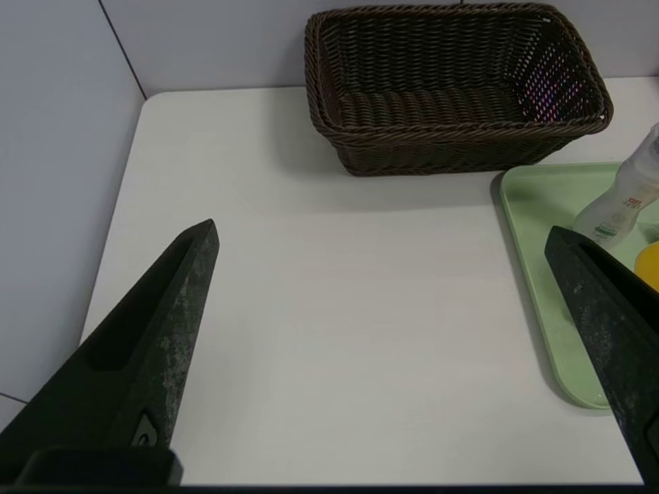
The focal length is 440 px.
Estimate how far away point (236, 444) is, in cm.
36.3
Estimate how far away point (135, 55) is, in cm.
53.8
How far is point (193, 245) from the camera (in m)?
0.107
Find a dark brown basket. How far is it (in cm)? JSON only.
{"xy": [455, 88], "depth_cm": 57.2}
